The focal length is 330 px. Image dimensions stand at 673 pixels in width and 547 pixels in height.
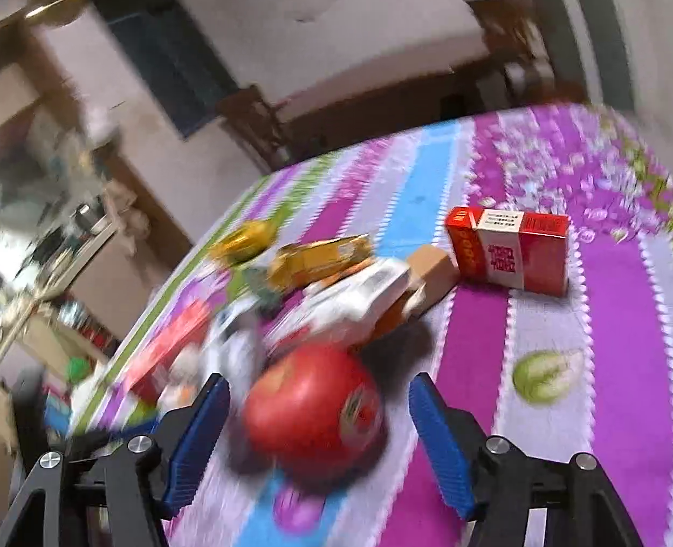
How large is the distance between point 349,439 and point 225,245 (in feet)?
1.224

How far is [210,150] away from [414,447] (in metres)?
1.968

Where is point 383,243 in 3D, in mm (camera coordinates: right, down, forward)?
(50, -32, 350)

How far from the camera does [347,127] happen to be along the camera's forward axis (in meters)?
1.106

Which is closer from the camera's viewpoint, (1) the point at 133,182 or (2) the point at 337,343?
(2) the point at 337,343

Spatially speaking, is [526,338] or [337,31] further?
[337,31]

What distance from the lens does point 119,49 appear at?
3.988 feet

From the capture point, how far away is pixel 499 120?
0.459 metres

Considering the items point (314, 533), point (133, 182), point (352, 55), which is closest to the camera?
point (314, 533)

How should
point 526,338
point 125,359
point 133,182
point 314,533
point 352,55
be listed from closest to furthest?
point 314,533, point 526,338, point 125,359, point 133,182, point 352,55

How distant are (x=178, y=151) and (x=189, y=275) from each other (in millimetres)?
1372

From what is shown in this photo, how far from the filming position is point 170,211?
1512 millimetres

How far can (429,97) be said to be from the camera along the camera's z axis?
91.4 cm

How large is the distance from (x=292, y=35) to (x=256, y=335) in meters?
2.379

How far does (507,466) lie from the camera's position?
6.1 centimetres

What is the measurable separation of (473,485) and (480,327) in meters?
0.179

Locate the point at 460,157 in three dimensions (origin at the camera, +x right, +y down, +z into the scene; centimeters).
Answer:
(17.2, -16.1, 41.5)

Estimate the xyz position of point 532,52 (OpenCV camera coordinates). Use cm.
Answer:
(119.3, -134.2, 139.4)

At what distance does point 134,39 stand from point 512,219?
2211mm

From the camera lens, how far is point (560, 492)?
5.4cm

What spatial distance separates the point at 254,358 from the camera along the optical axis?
228 millimetres

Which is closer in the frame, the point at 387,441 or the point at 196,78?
the point at 387,441

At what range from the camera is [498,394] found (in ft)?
0.589
